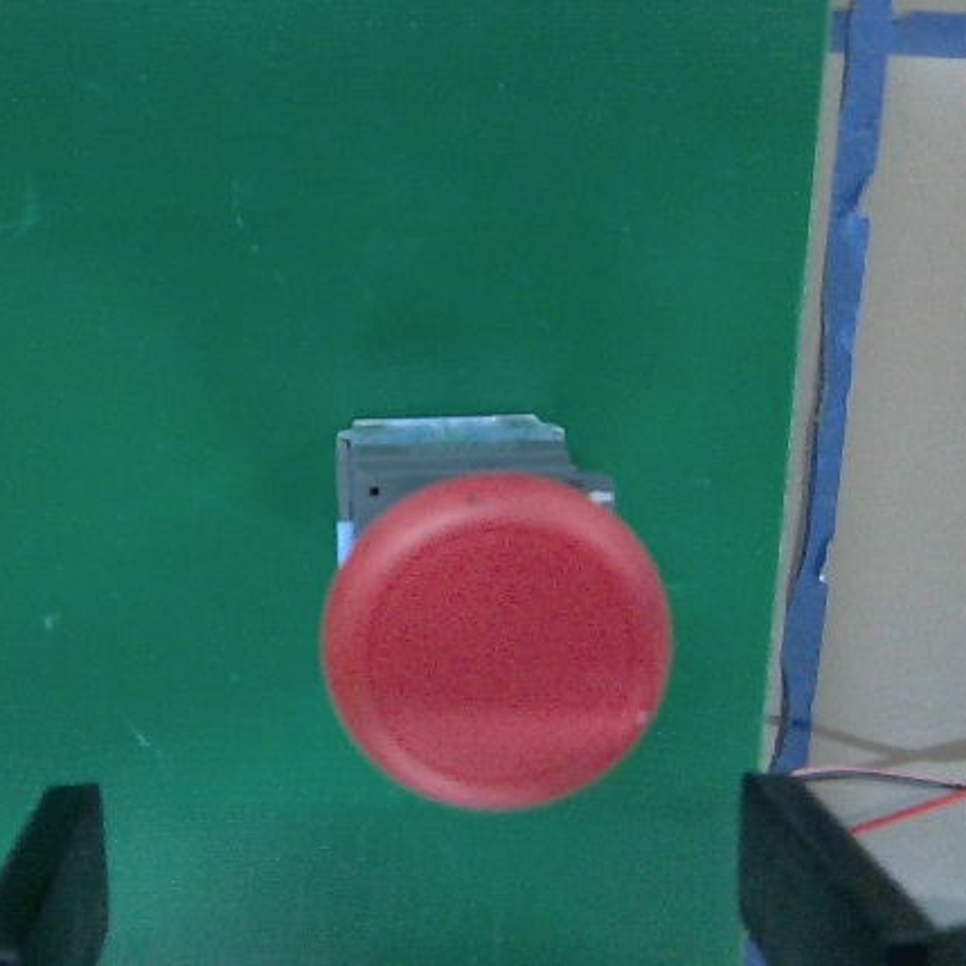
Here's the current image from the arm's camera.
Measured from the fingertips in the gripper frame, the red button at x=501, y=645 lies 10mm to the right, 31mm up and 20mm back.
